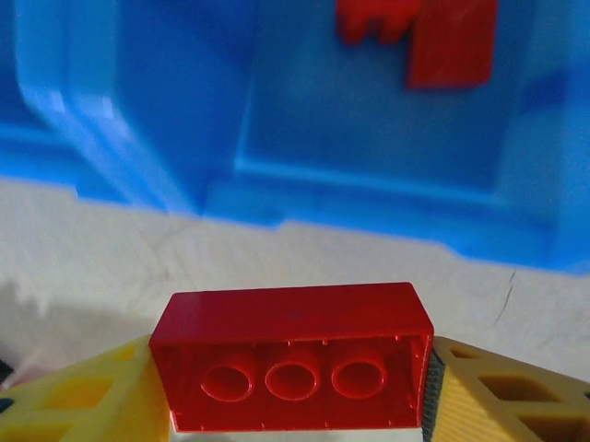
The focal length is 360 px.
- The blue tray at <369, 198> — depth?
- Approx. 5.5 inches.
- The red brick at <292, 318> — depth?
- Approx. 3.3 inches.
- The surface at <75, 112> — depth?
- Approx. 3.2 inches.
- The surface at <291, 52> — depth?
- Approx. 6.8 inches.
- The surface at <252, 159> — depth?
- Approx. 7.2 inches.
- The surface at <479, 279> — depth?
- Approx. 7.4 inches.
